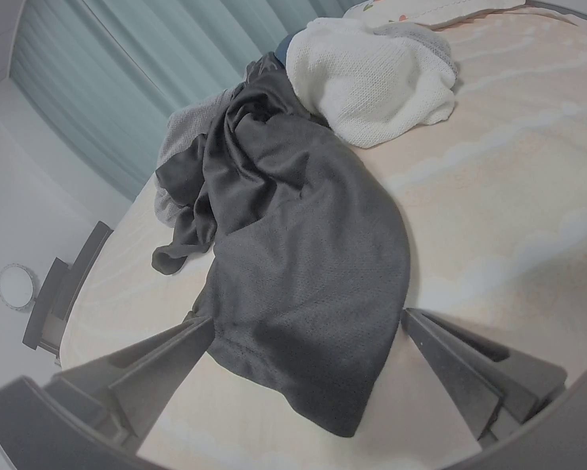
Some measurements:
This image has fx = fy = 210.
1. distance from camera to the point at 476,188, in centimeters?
It's 8.7 cm away.
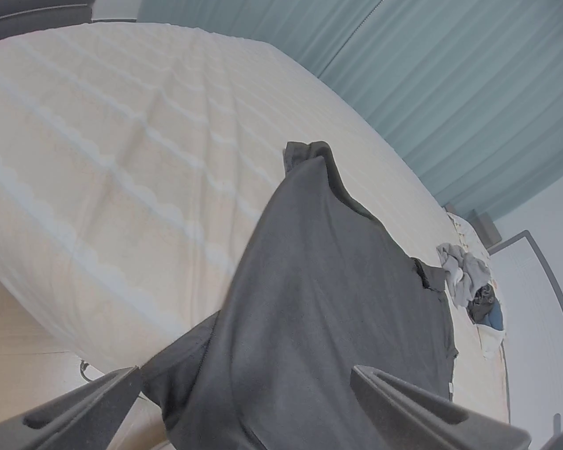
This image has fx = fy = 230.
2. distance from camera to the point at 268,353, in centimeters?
It's 16.1 cm away.
